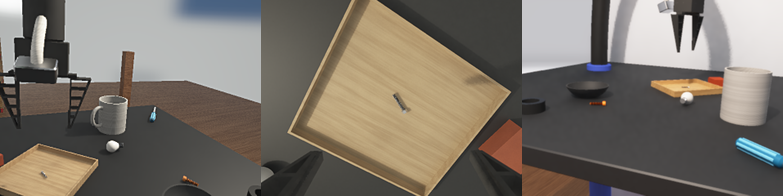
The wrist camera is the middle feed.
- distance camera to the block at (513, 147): 8.0 inches
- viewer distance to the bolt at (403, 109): 8.0 inches
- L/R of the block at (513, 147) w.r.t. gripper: right
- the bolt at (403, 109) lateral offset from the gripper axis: right by 0.3 inches
